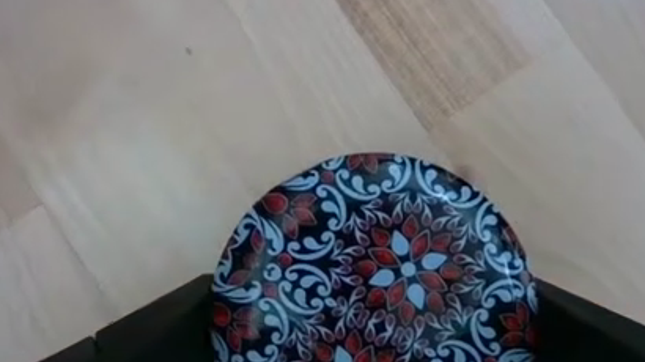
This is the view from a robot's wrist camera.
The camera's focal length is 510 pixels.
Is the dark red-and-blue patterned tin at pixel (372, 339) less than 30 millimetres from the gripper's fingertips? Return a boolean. true
